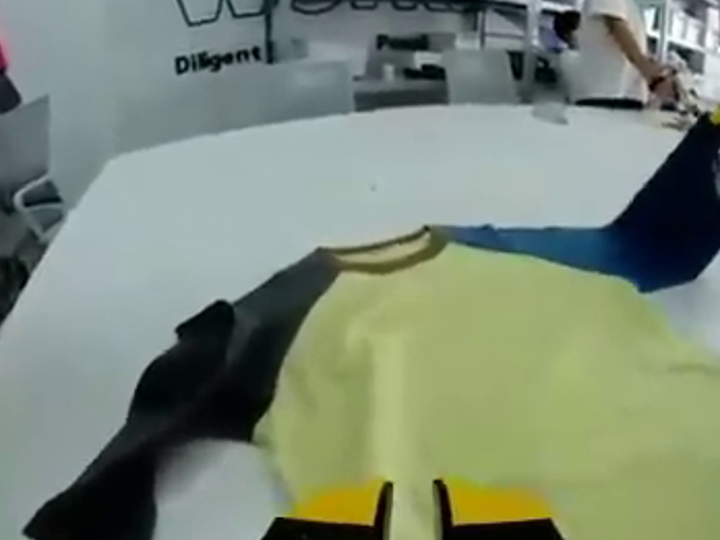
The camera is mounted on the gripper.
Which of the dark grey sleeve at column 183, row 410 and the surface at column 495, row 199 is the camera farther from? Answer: surface at column 495, row 199
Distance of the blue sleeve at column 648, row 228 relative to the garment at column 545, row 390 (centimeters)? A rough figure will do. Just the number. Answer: 24
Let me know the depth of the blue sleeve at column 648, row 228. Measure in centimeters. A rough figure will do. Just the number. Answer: 38
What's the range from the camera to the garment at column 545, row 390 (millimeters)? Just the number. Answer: 264
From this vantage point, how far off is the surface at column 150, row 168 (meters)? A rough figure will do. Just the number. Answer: 0.82
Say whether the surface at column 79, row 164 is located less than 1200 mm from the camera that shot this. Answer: no
